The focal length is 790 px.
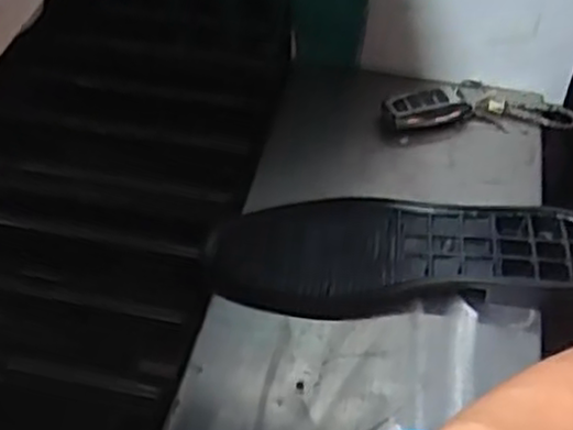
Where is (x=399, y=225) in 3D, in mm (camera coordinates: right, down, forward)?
(87, 8, 609)

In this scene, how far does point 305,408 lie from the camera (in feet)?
1.71

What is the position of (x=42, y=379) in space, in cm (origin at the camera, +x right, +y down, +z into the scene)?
(-18.1, 12.2, 58.2)

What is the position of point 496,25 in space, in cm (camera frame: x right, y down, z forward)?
(18.5, -16.7, 69.9)

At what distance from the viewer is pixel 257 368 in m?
0.54

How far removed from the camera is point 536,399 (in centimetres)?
37.0

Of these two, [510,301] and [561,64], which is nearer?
[510,301]

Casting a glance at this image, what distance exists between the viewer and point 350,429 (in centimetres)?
51.6

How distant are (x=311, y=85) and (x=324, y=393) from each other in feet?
1.10

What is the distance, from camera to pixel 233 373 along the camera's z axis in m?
0.53

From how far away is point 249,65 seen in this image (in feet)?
2.60

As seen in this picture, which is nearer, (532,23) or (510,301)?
(510,301)

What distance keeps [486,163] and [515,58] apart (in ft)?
0.37

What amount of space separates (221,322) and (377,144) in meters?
0.23

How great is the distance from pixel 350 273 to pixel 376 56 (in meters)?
0.24

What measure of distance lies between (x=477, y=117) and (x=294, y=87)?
17.6 centimetres

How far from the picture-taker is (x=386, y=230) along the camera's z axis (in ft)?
2.00

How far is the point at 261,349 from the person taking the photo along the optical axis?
547mm

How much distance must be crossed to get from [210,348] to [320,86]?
310 mm

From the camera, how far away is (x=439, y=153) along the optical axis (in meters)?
0.69
